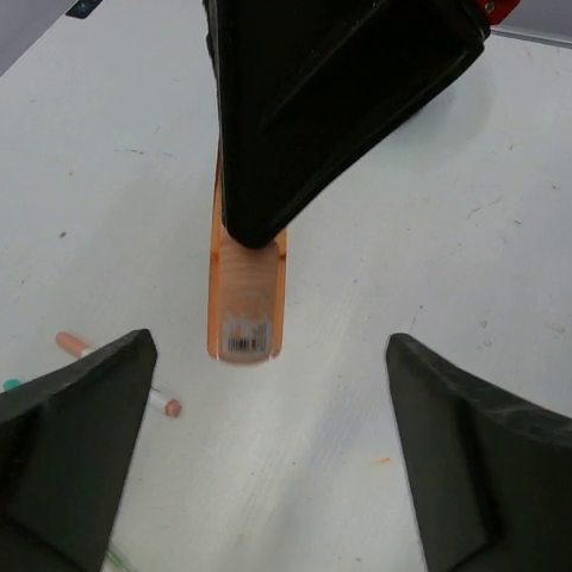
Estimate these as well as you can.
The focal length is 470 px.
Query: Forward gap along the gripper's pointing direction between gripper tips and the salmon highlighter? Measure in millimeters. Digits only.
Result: 22
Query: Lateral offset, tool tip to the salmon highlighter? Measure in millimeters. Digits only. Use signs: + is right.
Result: -7
